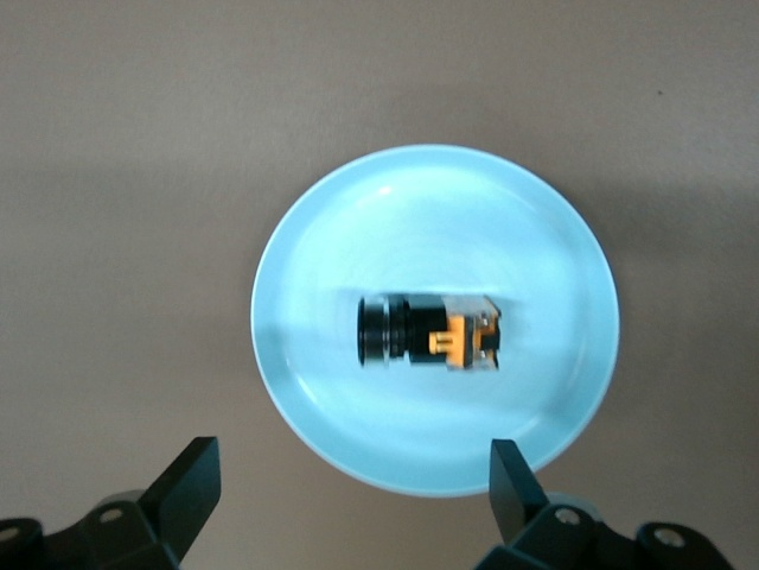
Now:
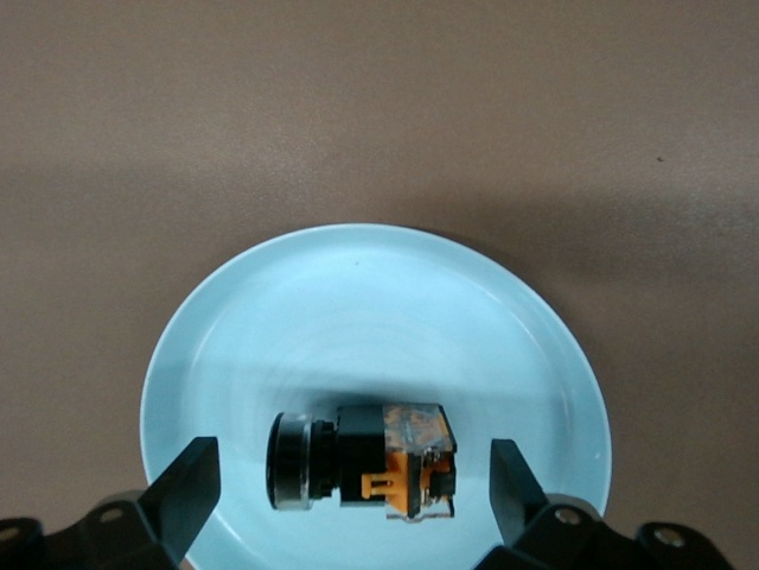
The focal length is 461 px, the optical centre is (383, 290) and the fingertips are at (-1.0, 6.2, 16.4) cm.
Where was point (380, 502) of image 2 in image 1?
[441, 360]
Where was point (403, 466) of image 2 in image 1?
[461, 327]
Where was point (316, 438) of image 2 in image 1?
[393, 312]
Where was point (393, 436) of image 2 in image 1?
[452, 308]
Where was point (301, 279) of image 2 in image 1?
[371, 198]
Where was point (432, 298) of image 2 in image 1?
[478, 208]
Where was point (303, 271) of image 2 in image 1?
[372, 191]
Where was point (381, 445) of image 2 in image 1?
[443, 312]
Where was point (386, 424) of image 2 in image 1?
[445, 302]
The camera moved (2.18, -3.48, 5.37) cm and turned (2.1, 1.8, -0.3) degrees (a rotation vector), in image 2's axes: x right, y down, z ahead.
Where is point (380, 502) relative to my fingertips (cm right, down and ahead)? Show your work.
Match in image 1: (441, 360)
Lens distortion: small
Corrected for the turn = (441, 360) rotated by (-2.1, -1.8, 0.3) degrees = (426, 377)
Shift in y = 377 - 502 = -125 px
Pixels from centre = 377 - 290 = 87 px
Depth = (focal length * move down - pixels from centre * move ahead) / shift = (461 * (-3.48) - 87 * 5.37) / (-125) = (-1604.28 - 467.19) / (-125) = -2071.47 / (-125) = 16.6 cm
Right of the camera = (x - centre x) * depth / focal length = (380 - 383) * 16.6 / 461 = -0.1 cm
Down from the camera = (y - centre y) * depth / focal length = (502 - 290) * 16.6 / 461 = 7.6 cm
From the fingertips = (right, down, depth) - fingertips = (-0.1, 7.6, 16.6) - (-1.0, 6.2, 16.4) = (0.9, 1.4, 0.2) cm
Is that point where the fingertips would close? maybe
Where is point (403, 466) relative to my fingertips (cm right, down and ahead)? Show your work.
Match in image 1: (461, 327)
Lens distortion: small
Corrected for the turn = (461, 327) rotated by (-2.1, -1.8, 0.3) degrees = (446, 344)
Shift in y = 344 - 466 = -122 px
Pixels from centre = 344 - 290 = 54 px
Depth = (focal length * move down - pixels from centre * move ahead) / shift = (461 * (-3.48) - 54 * 5.37) / (-122) = (-1604.28 - 289.98) / (-122) = -1894.26 / (-122) = 15.5 cm
Right of the camera = (x - centre x) * depth / focal length = (403 - 383) * 15.5 / 461 = 0.7 cm
Down from the camera = (y - centre y) * depth / focal length = (466 - 290) * 15.5 / 461 = 5.9 cm
From the fingertips = (right, down, depth) - fingertips = (0.7, 5.9, 15.5) - (-1.0, 6.2, 16.4) = (1.7, -0.3, -0.9) cm
Is that point where the fingertips would close? yes
